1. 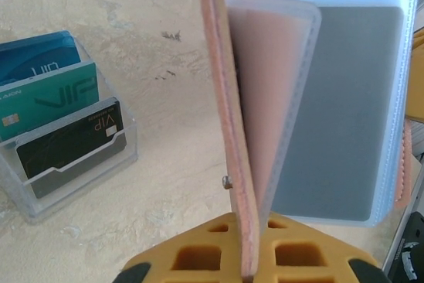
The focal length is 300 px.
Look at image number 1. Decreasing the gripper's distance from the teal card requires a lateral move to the left.
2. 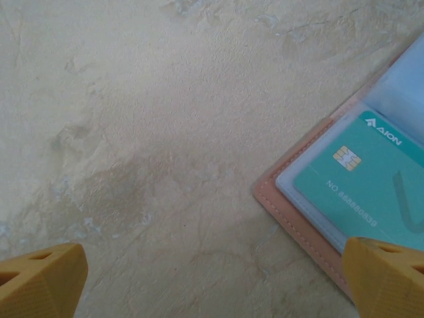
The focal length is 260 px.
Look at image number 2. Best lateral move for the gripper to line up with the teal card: right.
